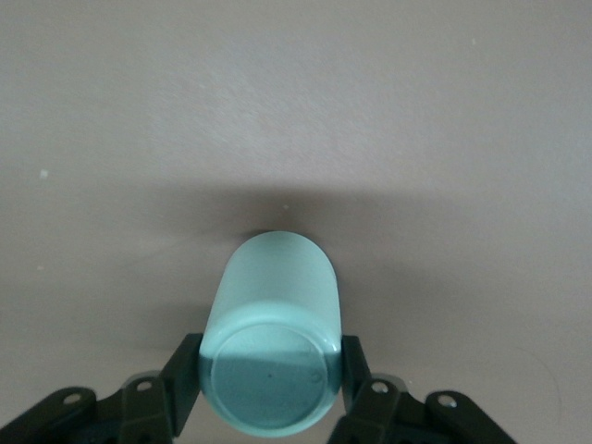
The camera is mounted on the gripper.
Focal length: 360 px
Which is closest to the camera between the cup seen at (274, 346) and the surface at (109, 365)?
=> The cup seen at (274, 346).
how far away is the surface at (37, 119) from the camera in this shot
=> ~201 mm.
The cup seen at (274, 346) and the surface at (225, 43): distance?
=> ~161 mm.
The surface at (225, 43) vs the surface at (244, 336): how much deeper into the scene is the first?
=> ~64 mm.
